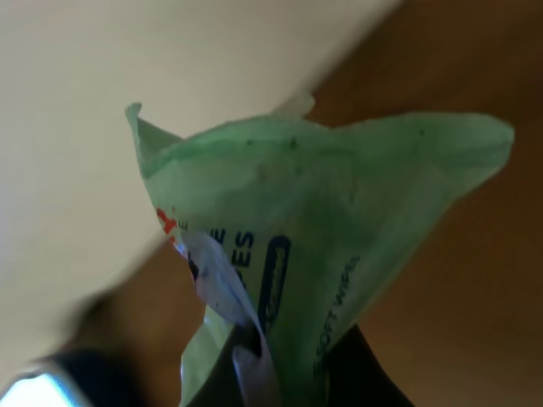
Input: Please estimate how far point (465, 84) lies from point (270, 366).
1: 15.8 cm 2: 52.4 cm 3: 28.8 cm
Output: 3
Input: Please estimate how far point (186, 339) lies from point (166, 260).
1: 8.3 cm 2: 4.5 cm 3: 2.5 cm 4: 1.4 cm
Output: 1
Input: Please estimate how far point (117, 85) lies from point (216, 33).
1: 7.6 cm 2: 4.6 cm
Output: 1
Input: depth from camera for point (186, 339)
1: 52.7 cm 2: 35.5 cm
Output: 2
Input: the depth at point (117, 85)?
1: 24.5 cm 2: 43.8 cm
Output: 1
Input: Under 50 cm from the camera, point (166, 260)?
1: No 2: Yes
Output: 2
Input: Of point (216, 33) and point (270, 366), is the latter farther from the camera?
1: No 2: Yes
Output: 1
